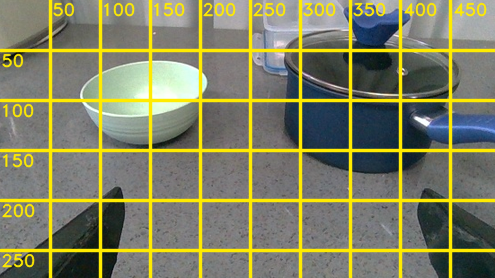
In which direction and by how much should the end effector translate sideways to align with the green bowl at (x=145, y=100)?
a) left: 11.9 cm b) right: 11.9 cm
a)
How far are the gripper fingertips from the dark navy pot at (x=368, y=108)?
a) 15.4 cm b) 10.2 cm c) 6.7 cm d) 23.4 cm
d)
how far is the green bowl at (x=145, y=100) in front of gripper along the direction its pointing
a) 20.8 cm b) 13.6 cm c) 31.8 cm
c)
